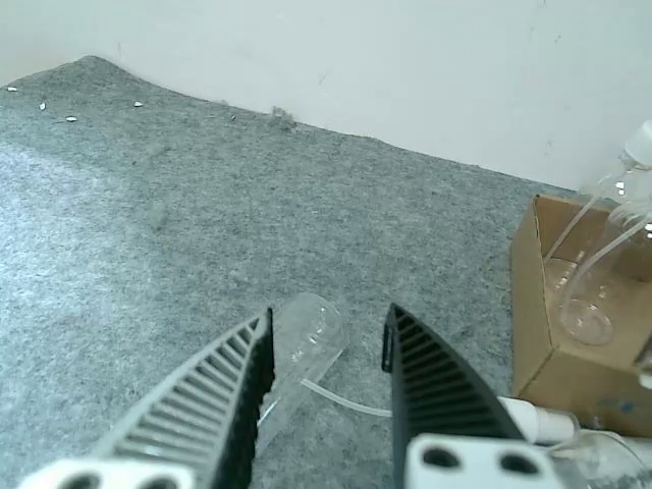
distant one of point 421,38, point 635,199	Point 421,38
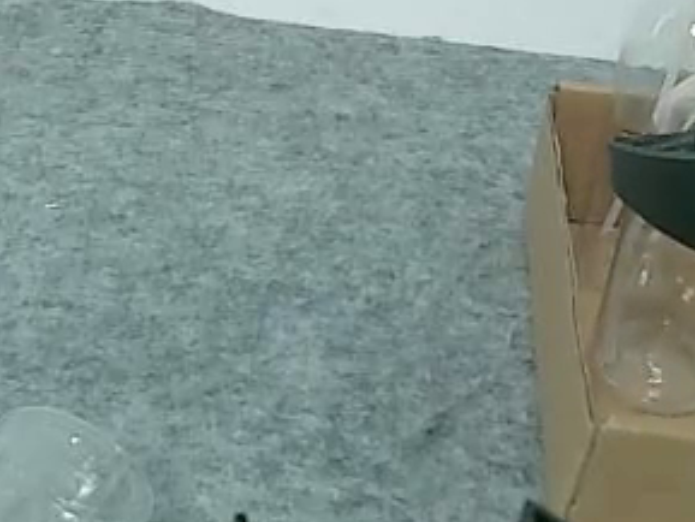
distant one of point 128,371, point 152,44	Point 152,44
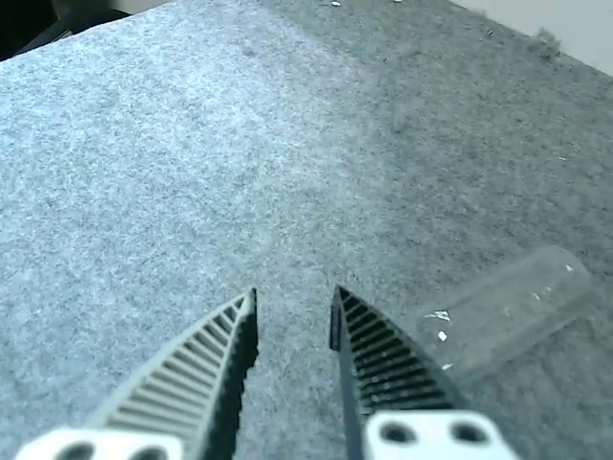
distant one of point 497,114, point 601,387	Point 497,114
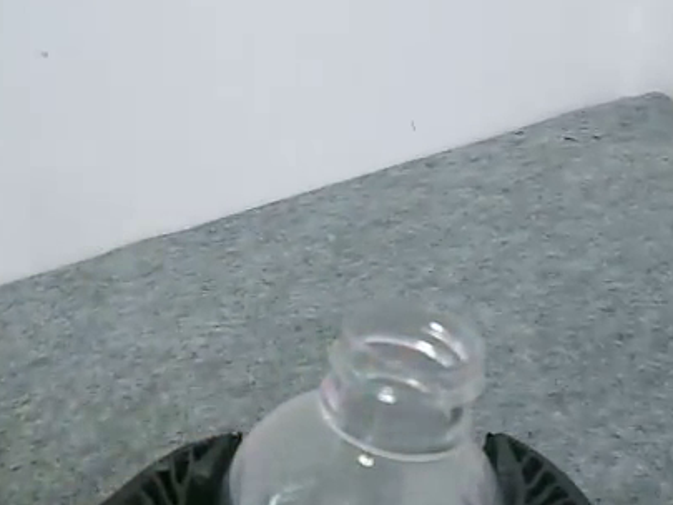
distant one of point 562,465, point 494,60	Point 494,60
